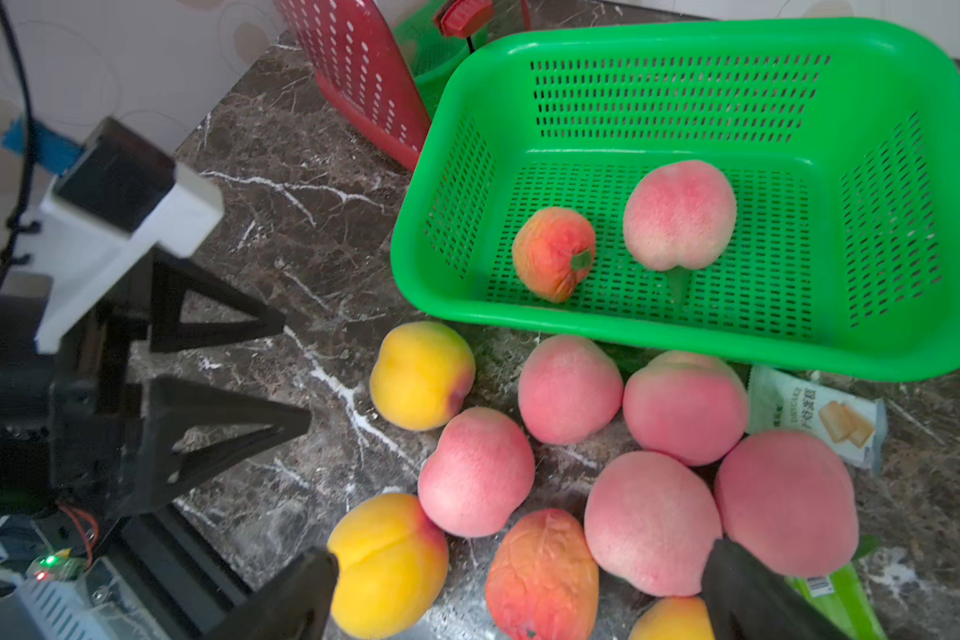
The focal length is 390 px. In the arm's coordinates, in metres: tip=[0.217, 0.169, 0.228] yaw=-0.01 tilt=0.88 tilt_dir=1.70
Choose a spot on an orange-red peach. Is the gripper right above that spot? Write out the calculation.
Orange-red peach: at (542, 582)
Going straight down, the gripper lands at: (567, 537)
Gap right in the picture ≈ -0.015 m
Gap up in the picture ≈ -0.021 m
Picture right, in the arm's axes = (cos(yaw), sin(yaw)) = (cos(-0.01), sin(-0.01)) = (1.000, -0.010)
Picture up, in the arm's axes = (-sin(yaw), cos(yaw)) = (0.010, 1.000)
Move = gap right * picture right + gap up * picture up = -0.015 * (1.000, -0.010) + (-0.021) * (0.010, 1.000) = (-0.015, -0.021) m
Target = tip + move = (0.217, 0.169) + (-0.015, -0.021) = (0.202, 0.148) m
Distance to move = sqrt((-0.015)^2 + (-0.021)^2) = 0.026 m
Lined up (within 0.02 m)? 0.026 >= 0.02, so no
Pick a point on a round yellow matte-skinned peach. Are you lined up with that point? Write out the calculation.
Round yellow matte-skinned peach: at (388, 545)
Going straight down, the gripper lands at: (567, 537)
Gap right in the picture ≈ -0.114 m
Gap up in the picture ≈ -0.005 m
Picture right, in the arm's axes = (cos(yaw), sin(yaw)) = (cos(-0.01), sin(-0.01)) = (1.000, -0.010)
Picture up, in the arm's axes = (-sin(yaw), cos(yaw)) = (0.010, 1.000)
Move = gap right * picture right + gap up * picture up = -0.114 * (1.000, -0.010) + (-0.005) * (0.010, 1.000) = (-0.114, -0.004) m
Target = tip + move = (0.217, 0.169) + (-0.114, -0.004) = (0.103, 0.165) m
Distance to move = sqrt((-0.114)^2 + (-0.004)^2) = 0.114 m
Lined up (within 0.02 m)? 0.114 >= 0.02, so no
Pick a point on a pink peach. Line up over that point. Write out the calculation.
Pink peach: at (784, 493)
Going straight down, the gripper lands at: (567, 537)
Gap right in the picture ≈ 0.122 m
Gap up in the picture ≈ 0.023 m
Picture right, in the arm's axes = (cos(yaw), sin(yaw)) = (cos(-0.01), sin(-0.01)) = (1.000, -0.010)
Picture up, in the arm's axes = (-sin(yaw), cos(yaw)) = (0.010, 1.000)
Move = gap right * picture right + gap up * picture up = 0.122 * (1.000, -0.010) + 0.023 * (0.010, 1.000) = (0.122, 0.022) m
Target = tip + move = (0.217, 0.169) + (0.122, 0.022) = (0.339, 0.191) m
Distance to move = sqrt(0.122^2 + 0.022^2) = 0.124 m
Already lined up (within 0.02 m)? 0.124 >= 0.02, so no
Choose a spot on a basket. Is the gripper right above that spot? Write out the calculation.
Basket: at (853, 281)
Going straight down, the gripper lands at: (567, 537)
Gap right in the picture ≈ 0.225 m
Gap up in the picture ≈ 0.169 m
Picture right, in the arm's axes = (cos(yaw), sin(yaw)) = (cos(-0.01), sin(-0.01)) = (1.000, -0.010)
Picture up, in the arm's axes = (-sin(yaw), cos(yaw)) = (0.010, 1.000)
Move = gap right * picture right + gap up * picture up = 0.225 * (1.000, -0.010) + 0.169 * (0.010, 1.000) = (0.227, 0.167) m
Target = tip + move = (0.217, 0.169) + (0.227, 0.167) = (0.444, 0.336) m
Distance to move = sqrt(0.227^2 + 0.167^2) = 0.282 m
Lined up (within 0.02 m)? 0.282 >= 0.02, so no
